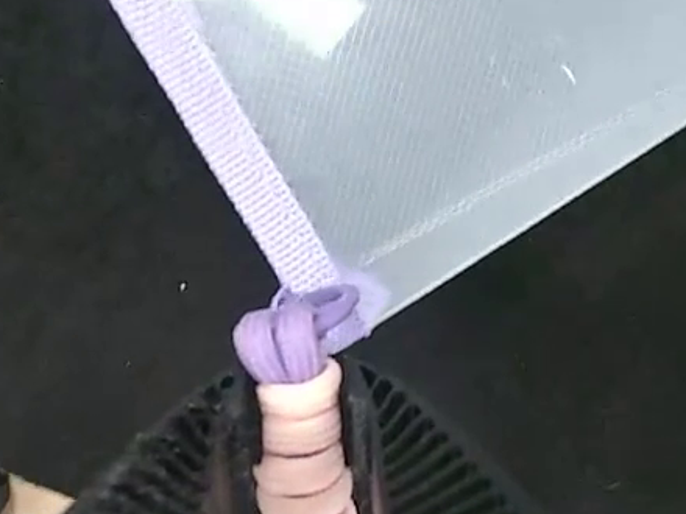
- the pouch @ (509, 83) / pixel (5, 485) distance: 17.9cm
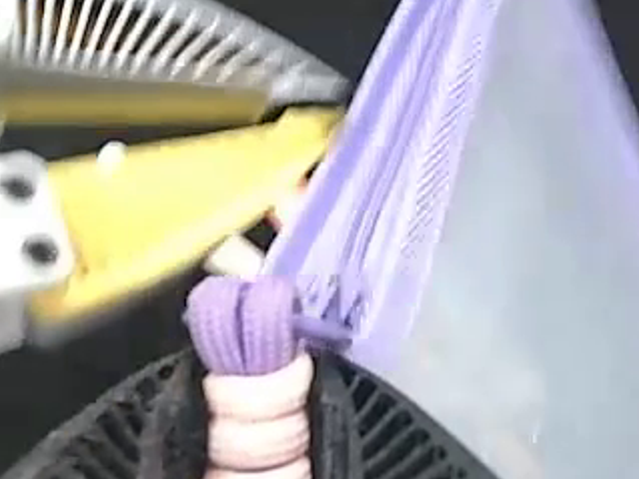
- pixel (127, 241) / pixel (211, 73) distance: 3.8cm
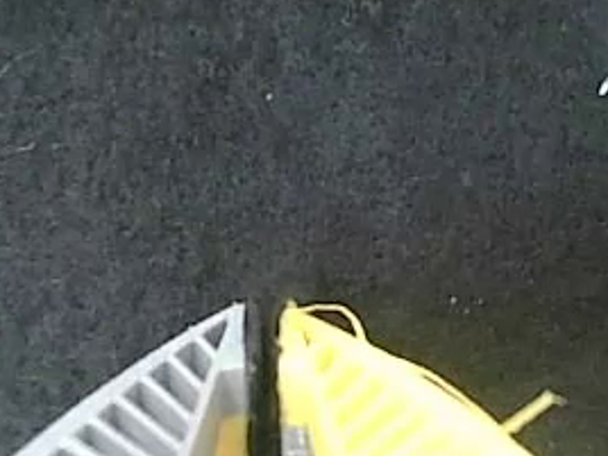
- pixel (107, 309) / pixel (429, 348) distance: 4.8cm
